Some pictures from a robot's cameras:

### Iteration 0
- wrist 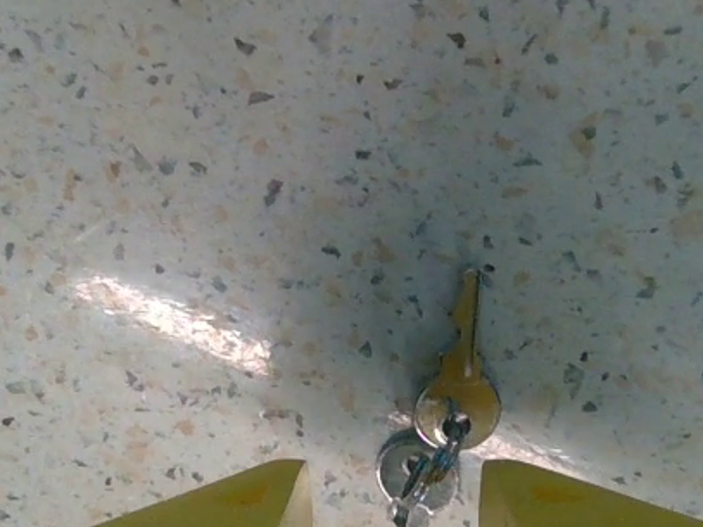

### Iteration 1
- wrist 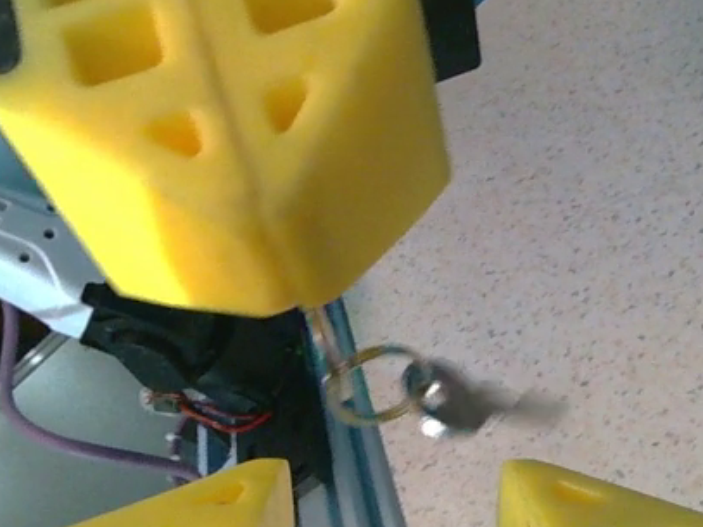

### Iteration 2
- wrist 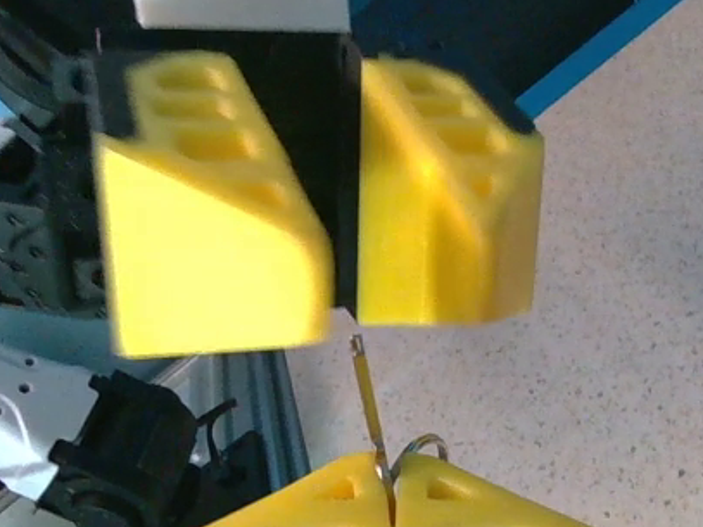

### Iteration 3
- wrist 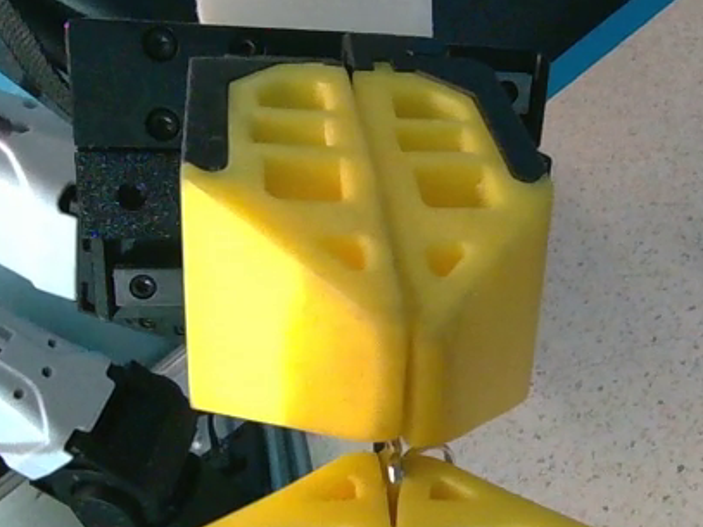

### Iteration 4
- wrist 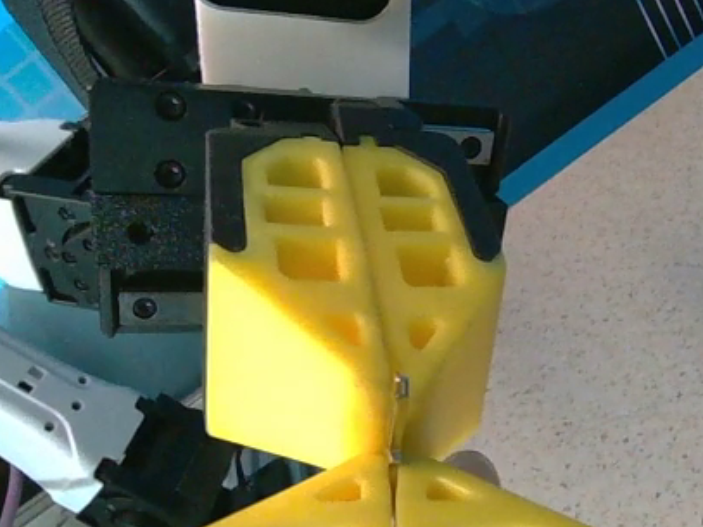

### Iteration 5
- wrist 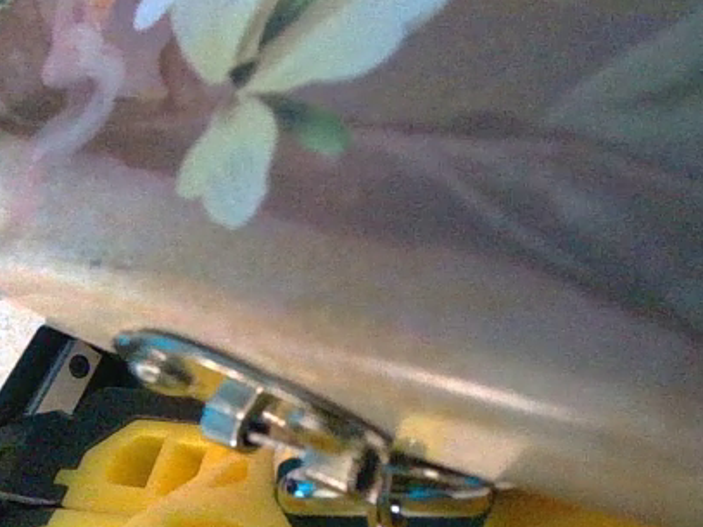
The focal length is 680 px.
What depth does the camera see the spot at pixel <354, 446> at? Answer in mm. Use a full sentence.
Relative to the camera, the spot at pixel <354, 446> sits at a depth of 71 mm.
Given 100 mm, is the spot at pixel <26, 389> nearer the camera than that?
no
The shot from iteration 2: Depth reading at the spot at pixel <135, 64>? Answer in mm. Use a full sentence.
The range from the camera to the spot at pixel <135, 64> is 121 mm.
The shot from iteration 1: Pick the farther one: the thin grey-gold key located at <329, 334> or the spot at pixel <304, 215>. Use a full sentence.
Seen from the camera, of the thin grey-gold key located at <329, 334> and the spot at pixel <304, 215> the further one is the thin grey-gold key located at <329, 334>.
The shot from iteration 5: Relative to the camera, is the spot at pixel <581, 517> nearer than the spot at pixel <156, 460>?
yes
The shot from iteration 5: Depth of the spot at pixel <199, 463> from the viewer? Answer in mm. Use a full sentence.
By my estimate, the spot at pixel <199, 463> is 137 mm from the camera.
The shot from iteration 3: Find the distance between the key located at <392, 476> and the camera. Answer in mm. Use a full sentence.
Along the camera's viewing axis, the key located at <392, 476> is 84 mm out.
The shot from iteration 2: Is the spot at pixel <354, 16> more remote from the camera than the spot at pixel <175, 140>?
yes
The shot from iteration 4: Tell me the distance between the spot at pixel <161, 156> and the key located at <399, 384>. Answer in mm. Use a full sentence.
The distance separating the spot at pixel <161, 156> and the key located at <399, 384> is roughly 85 mm.
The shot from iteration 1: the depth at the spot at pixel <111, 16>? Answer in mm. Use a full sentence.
Seen from the camera, the spot at pixel <111, 16> lies at a depth of 74 mm.
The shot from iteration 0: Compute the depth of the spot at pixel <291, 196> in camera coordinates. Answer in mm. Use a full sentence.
The camera is separated from the spot at pixel <291, 196> by 105 mm.
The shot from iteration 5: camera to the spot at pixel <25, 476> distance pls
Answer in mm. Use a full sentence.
In camera coordinates, the spot at pixel <25, 476> has a depth of 141 mm.
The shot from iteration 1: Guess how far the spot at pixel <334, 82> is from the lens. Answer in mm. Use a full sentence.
Seen from the camera, the spot at pixel <334, 82> lies at a depth of 67 mm.
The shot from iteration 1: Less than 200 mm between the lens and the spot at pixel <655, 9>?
no
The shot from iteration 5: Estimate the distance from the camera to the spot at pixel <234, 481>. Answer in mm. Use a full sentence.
Measured from the camera, the spot at pixel <234, 481> is 82 mm away.
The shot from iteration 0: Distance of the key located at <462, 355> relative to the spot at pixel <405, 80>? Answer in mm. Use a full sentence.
Going straight from the spot at pixel <405, 80> to the key located at <462, 355> covers 43 mm.
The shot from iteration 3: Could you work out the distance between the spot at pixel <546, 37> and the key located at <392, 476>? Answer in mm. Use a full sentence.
The distance from the spot at pixel <546, 37> to the key located at <392, 476> is 691 mm.
